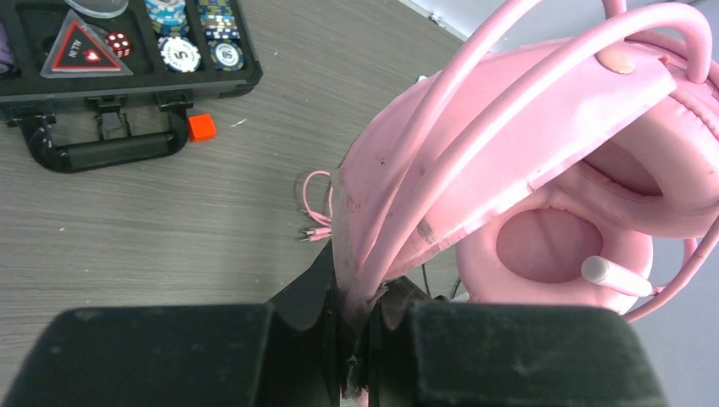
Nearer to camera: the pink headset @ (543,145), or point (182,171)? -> pink headset @ (543,145)
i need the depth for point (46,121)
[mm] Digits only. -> 322
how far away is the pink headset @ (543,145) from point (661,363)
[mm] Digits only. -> 787
